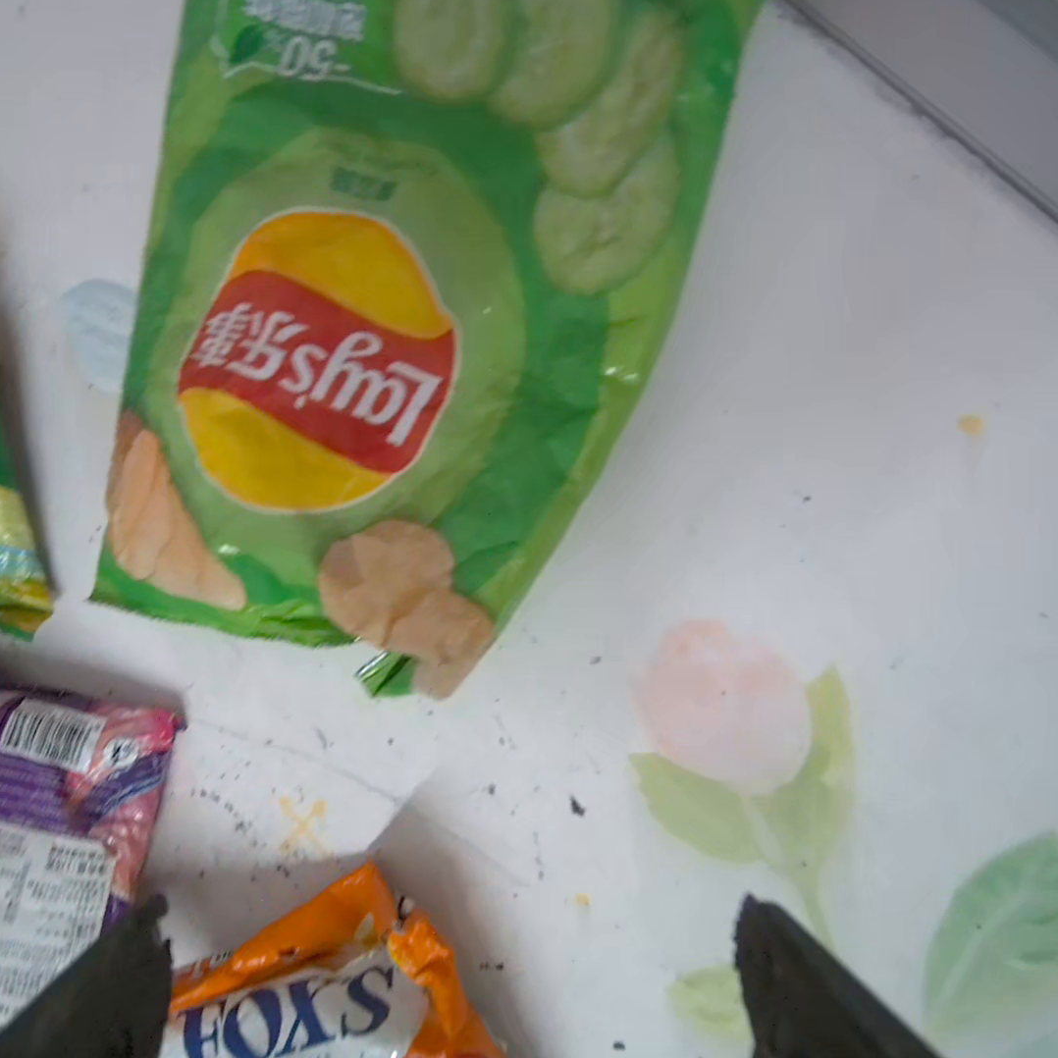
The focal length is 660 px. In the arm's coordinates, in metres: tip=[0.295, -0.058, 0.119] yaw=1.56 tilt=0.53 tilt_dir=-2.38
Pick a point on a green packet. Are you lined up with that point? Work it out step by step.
Green packet: at (440, 141)
Going straight down, the gripper lands at: (579, 718)
Gap right in the image ≈ -0.034 m
Gap up in the image ≈ 0.144 m
Image right, in the arm's axes = (cos(yaw), sin(yaw)) = (cos(1.56), sin(1.56)) = (0.011, 1.000)
Image up, in the arm's axes = (-sin(yaw), cos(yaw)) = (-1.000, 0.011)
Move = gap right × image right + gap up × image up = -0.034 × (0.011, 1.000) + 0.144 × (-1.000, 0.011) = (-0.144, -0.032) m
Goal = tip + move = (0.295, -0.058) + (-0.144, -0.032) = (0.151, -0.090) m
Distance to move = √((-0.144)² + (-0.032)²) = 0.148 m
Lined up (within 0.02 m)? 0.148 ≥ 0.02, so no
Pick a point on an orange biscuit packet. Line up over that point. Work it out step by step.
Orange biscuit packet: at (322, 1025)
Going straight down, the gripper lands at: (579, 718)
Gap right in the image ≈ -0.066 m
Gap up in the image ≈ -0.081 m
Image right, in the arm's axes = (cos(yaw), sin(yaw)) = (cos(1.56), sin(1.56)) = (0.011, 1.000)
Image up, in the arm's axes = (-sin(yaw), cos(yaw)) = (-1.000, 0.011)
Move = gap right × image right + gap up × image up = -0.066 × (0.011, 1.000) + (-0.081) × (-1.000, 0.011) = (0.080, -0.067) m
Goal = tip + move = (0.295, -0.058) + (0.080, -0.067) = (0.375, -0.125) m
Distance to move = √(0.080² + (-0.067)²) = 0.104 m
Lined up to begin with (within 0.02 m)? 0.104 ≥ 0.02, so no
